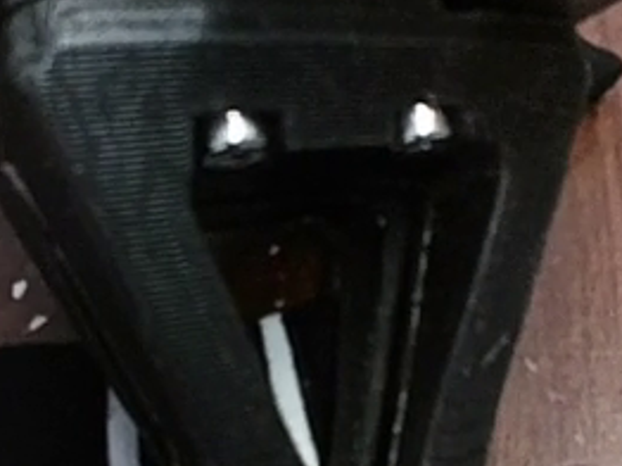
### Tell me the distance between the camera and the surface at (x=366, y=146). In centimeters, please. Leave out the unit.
7.7

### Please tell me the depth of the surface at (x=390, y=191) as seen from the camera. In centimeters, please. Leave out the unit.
9.6

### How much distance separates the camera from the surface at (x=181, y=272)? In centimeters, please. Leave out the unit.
7.1

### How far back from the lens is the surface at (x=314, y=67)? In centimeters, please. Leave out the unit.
7.4

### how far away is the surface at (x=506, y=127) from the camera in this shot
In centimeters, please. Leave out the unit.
8.4

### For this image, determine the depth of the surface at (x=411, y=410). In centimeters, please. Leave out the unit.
8.7

